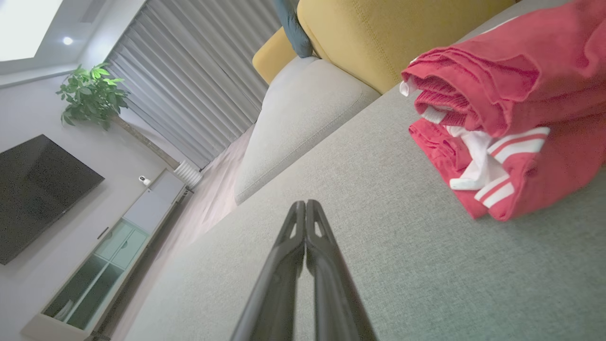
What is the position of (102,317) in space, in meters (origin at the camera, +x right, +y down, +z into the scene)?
(-1.585, 1.008, 1.759)

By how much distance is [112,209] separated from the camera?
8.469 feet

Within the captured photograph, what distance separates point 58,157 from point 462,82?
3437 millimetres

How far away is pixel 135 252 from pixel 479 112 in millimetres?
2750

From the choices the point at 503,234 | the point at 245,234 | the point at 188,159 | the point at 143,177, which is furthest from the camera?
the point at 188,159

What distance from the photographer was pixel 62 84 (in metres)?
2.614

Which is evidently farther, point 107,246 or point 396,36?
point 107,246

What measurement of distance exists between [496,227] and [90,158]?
3678mm

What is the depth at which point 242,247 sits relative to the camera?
0.376 m

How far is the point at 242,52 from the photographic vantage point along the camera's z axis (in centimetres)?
335.1

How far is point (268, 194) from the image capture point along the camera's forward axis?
1.510ft

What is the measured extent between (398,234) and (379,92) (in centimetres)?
55.5

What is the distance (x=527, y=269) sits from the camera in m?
0.138

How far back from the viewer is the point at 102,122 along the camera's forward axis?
2946 millimetres

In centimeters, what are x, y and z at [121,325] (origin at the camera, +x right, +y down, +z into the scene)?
(-139.3, 103.9, 172.2)

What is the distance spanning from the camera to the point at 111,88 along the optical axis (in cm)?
287.6

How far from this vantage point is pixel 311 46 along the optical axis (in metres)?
1.691

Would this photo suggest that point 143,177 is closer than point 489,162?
No

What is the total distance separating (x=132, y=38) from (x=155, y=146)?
1.550 meters

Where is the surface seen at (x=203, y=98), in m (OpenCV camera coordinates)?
(-1.579, -1.441, 3.655)

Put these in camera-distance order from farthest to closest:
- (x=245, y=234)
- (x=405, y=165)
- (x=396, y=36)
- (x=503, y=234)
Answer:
(x=396, y=36), (x=245, y=234), (x=405, y=165), (x=503, y=234)

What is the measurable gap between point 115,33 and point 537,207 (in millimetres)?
4596
